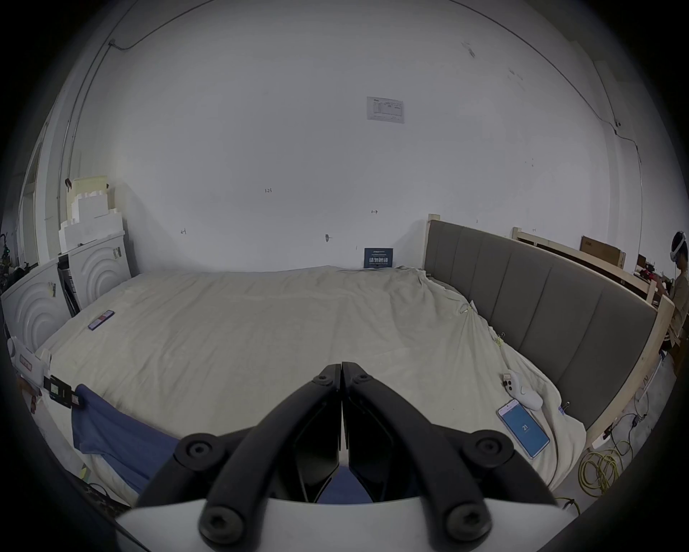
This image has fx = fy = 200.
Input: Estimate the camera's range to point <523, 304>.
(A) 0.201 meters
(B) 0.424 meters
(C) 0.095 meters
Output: (B) 0.424 meters
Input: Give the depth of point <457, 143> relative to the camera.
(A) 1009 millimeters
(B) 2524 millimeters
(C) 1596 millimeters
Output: (A) 1009 millimeters
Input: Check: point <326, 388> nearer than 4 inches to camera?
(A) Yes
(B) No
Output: (A) Yes
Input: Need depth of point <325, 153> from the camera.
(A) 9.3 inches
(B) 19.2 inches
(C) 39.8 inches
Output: (C) 39.8 inches
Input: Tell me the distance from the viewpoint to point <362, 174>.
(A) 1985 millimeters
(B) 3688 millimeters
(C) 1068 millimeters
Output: (C) 1068 millimeters
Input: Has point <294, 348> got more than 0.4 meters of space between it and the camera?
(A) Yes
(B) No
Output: (A) Yes
